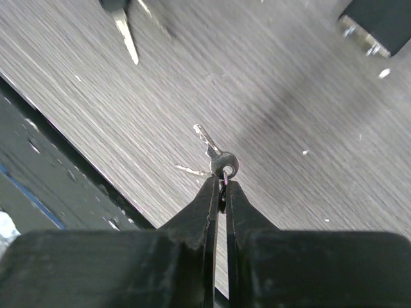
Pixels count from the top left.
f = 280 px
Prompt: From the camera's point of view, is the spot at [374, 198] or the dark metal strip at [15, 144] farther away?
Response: The dark metal strip at [15, 144]

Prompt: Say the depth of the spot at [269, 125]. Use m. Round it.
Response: 0.18 m

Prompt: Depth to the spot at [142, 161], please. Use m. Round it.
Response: 0.21 m

